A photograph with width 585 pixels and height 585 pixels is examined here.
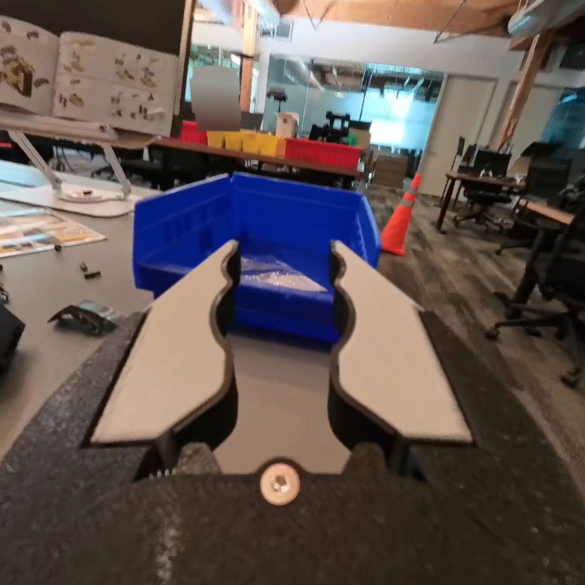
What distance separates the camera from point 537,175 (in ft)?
10.556

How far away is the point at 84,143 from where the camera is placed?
1.934 m

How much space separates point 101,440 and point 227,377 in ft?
0.085

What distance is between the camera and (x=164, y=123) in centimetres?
50.2

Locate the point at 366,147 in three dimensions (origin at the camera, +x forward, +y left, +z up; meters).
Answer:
(3.936, -0.907, 1.789)

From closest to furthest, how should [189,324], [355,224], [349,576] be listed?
[349,576] < [189,324] < [355,224]

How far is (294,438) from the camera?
0.213 metres

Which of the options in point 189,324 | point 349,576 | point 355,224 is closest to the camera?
point 349,576

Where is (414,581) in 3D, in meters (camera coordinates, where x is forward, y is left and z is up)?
(0.045, -0.016, -0.037)

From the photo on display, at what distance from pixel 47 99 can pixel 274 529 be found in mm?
654

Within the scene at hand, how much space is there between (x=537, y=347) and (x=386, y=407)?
2252 mm

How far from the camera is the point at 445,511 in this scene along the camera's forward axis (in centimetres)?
5.1

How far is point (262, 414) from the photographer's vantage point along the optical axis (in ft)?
0.742

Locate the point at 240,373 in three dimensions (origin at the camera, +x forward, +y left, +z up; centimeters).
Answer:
(25.9, 4.0, -6.2)

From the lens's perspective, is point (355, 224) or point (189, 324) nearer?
point (189, 324)

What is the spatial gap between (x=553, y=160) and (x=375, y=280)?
401.7cm

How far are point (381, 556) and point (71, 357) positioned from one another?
0.878 feet

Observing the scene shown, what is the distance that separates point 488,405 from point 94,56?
2.124 ft

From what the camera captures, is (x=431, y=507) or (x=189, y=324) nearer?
(x=431, y=507)

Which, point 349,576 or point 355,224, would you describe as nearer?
point 349,576

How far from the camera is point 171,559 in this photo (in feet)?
0.151

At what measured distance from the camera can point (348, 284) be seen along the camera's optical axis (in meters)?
0.106

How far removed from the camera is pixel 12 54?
17.66 inches
